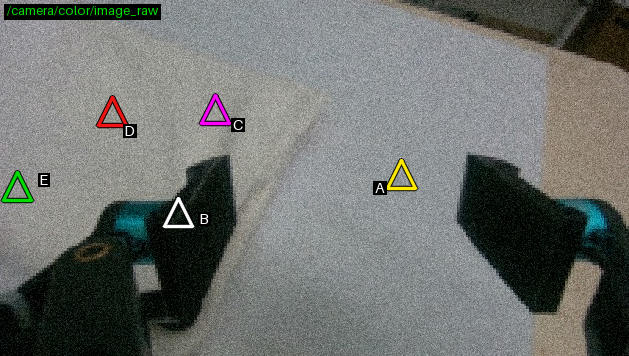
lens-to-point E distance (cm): 16
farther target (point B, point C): point C
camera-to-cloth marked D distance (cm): 21
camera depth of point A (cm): 20
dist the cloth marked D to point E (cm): 7
